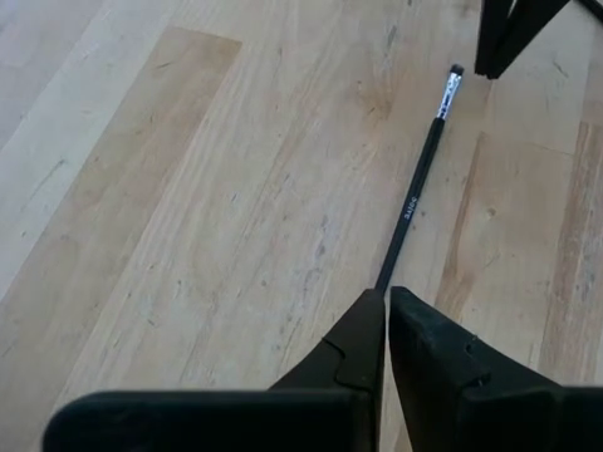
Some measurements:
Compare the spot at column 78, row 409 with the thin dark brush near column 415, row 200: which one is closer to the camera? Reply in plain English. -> That's the spot at column 78, row 409.
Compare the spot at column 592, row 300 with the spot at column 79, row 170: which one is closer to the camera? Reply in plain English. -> That's the spot at column 592, row 300.
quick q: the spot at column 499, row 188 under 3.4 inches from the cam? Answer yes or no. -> no
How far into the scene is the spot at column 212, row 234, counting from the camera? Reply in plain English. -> I'd say 7.8 inches.
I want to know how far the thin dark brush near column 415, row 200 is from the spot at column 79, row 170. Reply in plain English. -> roughly 6.7 inches
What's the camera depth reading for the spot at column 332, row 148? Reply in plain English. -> 8.1 inches, roughly.
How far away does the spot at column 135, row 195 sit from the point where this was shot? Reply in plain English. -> It's roughly 8.3 inches from the lens.
